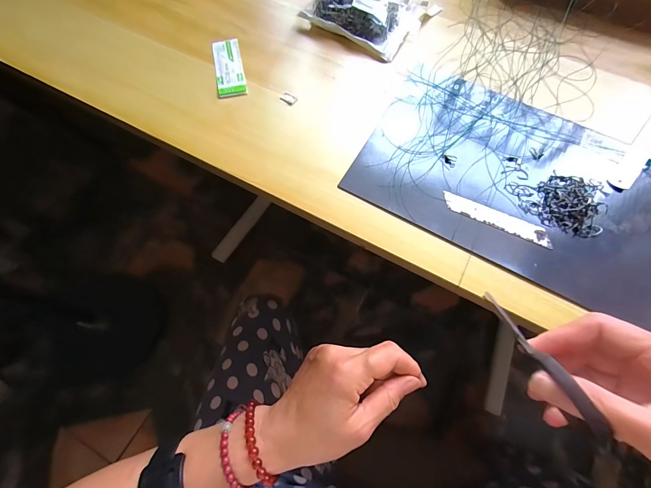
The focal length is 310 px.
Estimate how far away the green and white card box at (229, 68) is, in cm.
35.7
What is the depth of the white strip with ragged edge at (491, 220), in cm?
28.7
